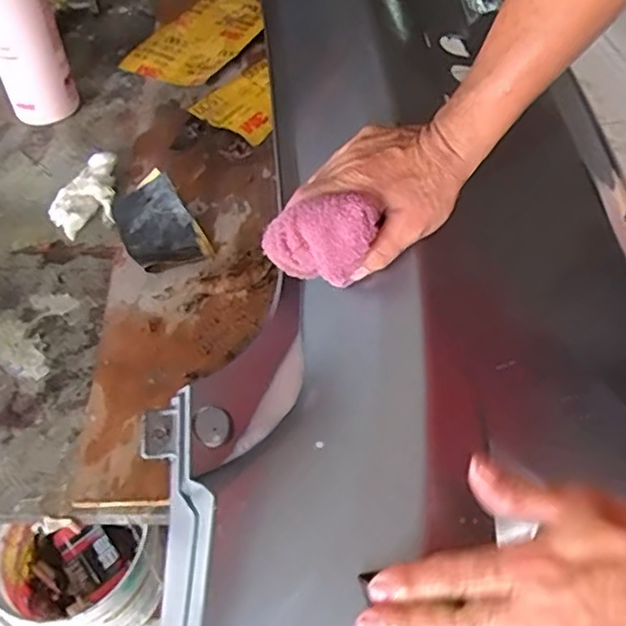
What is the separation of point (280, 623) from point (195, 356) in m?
0.211

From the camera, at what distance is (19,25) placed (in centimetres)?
65.0

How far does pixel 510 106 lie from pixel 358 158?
11.7cm

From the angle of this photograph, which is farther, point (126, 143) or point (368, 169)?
point (126, 143)

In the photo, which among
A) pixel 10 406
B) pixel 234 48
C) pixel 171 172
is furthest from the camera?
pixel 234 48

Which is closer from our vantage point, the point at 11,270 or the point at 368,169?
the point at 368,169

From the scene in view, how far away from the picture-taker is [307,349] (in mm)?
526

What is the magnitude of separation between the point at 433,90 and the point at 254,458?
0.798 metres

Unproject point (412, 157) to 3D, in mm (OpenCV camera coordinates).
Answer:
(77, -121, 502)

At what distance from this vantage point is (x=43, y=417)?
1.688 ft

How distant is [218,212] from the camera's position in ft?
2.098

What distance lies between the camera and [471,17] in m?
1.080

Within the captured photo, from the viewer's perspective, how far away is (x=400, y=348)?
495 millimetres

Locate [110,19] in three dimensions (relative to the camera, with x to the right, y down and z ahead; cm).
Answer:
(-29.5, -42.8, 88.8)

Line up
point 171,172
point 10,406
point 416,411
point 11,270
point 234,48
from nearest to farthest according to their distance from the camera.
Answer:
point 416,411 < point 10,406 < point 11,270 < point 171,172 < point 234,48

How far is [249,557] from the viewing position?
1.418 ft

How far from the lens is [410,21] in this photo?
1.021 m

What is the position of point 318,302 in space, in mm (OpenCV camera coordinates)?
(4, -10, 545)

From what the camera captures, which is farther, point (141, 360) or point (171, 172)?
point (171, 172)

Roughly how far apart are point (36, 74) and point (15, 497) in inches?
18.66

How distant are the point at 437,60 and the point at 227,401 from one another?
78.4cm

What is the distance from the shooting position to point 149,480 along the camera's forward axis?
476mm

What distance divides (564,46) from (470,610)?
14.35 inches
